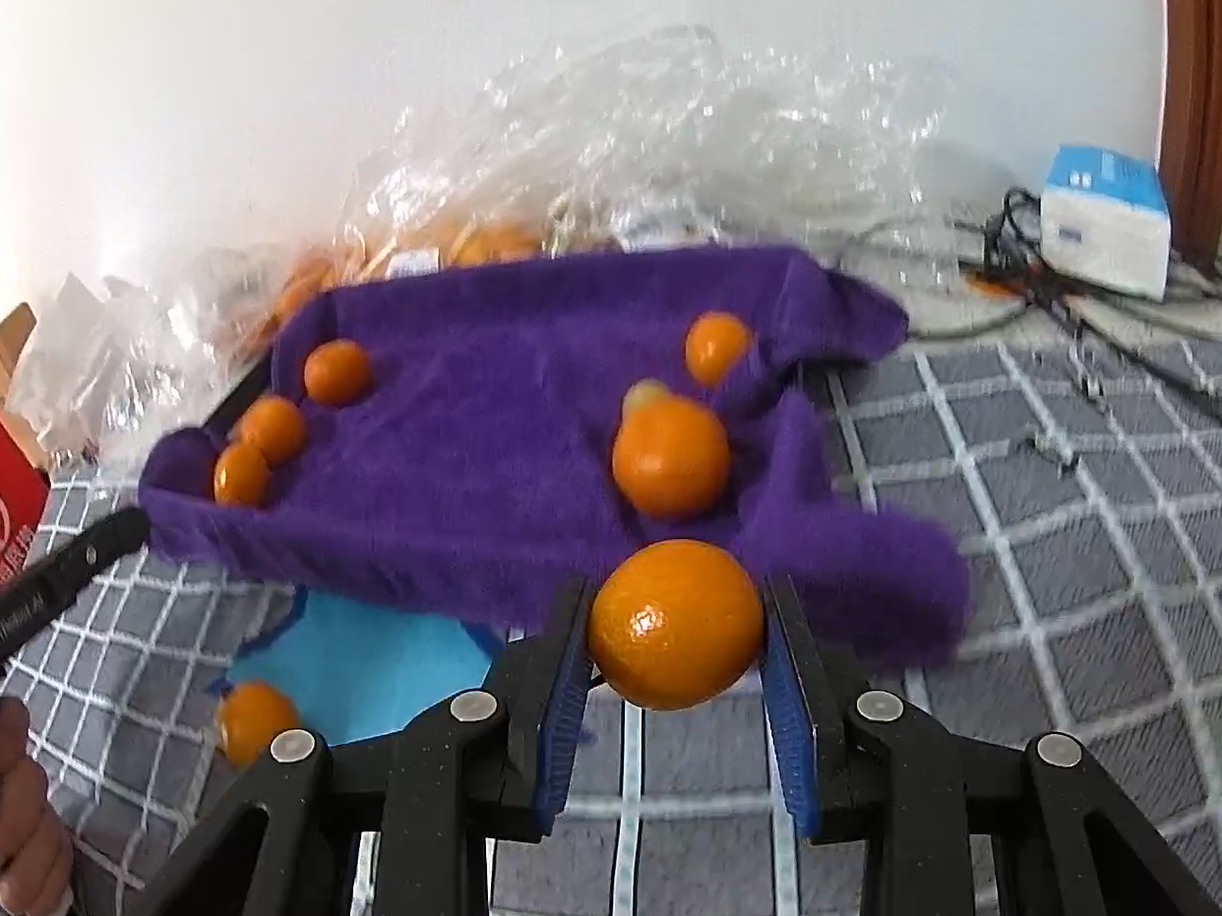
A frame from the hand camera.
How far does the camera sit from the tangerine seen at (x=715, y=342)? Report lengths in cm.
25.9 centimeters
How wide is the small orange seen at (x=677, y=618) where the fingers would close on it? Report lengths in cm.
3.1 centimeters
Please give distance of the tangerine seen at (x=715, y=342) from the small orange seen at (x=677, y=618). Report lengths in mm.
177 millimeters
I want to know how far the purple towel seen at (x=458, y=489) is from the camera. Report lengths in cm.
25.0 centimeters
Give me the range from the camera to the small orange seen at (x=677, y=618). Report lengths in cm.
9.8 centimeters
